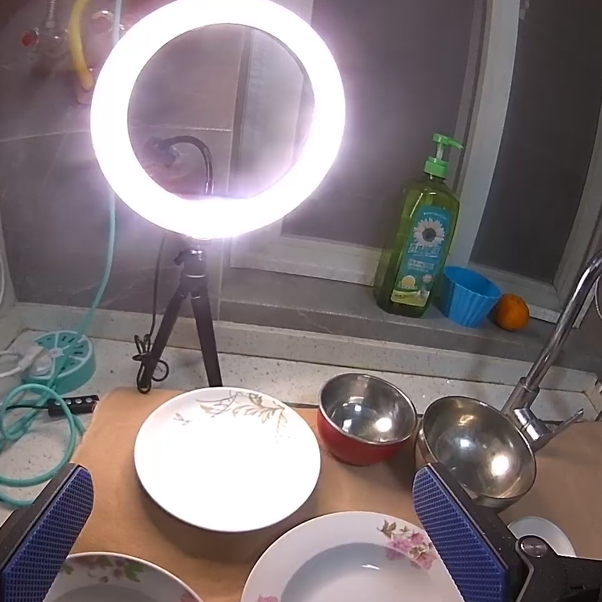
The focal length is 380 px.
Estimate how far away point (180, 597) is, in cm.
23.8
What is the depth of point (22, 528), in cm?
7.3
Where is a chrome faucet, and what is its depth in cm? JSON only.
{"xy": [539, 430], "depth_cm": 40.1}
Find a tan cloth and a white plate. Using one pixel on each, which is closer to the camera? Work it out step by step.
Tan cloth: pixel (127, 521), depth ≈ 31.2 cm
White plate: pixel (228, 458), depth ≈ 38.4 cm
Comparison: 31.2 < 38.4
Answer: tan cloth
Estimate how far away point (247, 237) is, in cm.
61.2
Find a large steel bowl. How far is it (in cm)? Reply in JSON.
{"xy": [466, 436], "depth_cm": 38.0}
